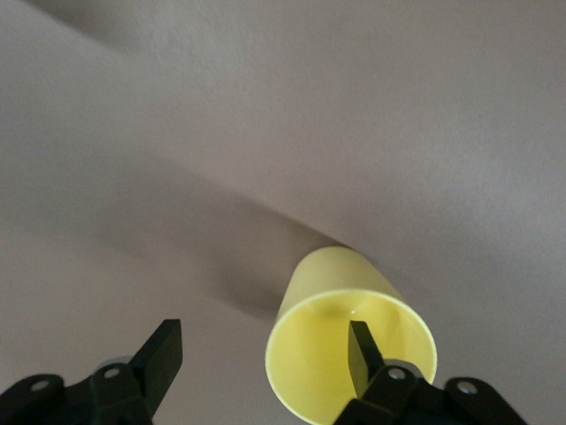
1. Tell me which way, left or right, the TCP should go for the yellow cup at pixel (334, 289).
right
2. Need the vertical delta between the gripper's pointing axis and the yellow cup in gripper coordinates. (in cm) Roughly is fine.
up: 3
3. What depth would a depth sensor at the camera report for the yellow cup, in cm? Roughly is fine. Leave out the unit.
14
